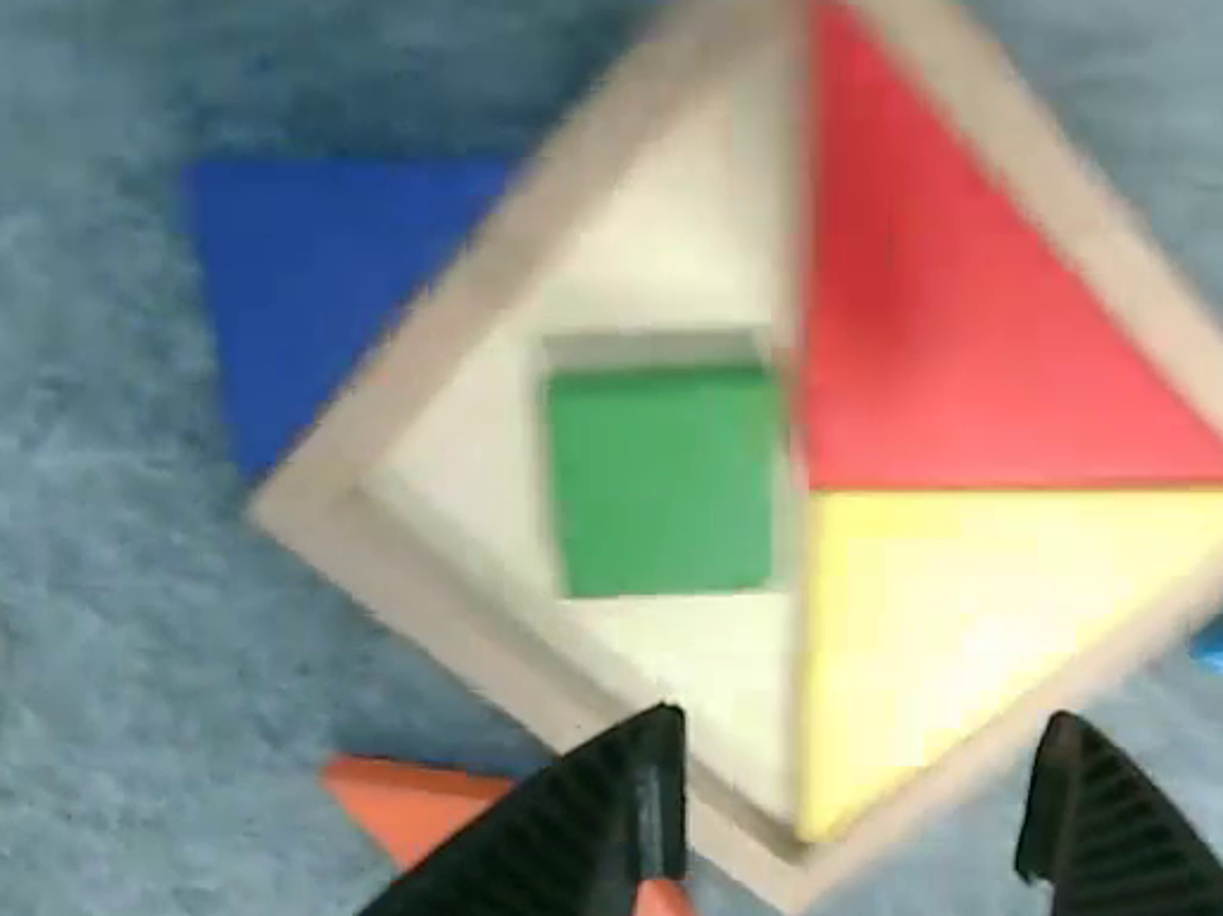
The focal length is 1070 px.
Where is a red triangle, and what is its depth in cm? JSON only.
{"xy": [967, 365], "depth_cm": 15.6}
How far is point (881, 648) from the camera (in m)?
0.176
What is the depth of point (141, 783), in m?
0.201
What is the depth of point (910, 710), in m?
0.181
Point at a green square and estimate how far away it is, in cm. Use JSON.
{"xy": [662, 455], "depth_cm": 16.4}
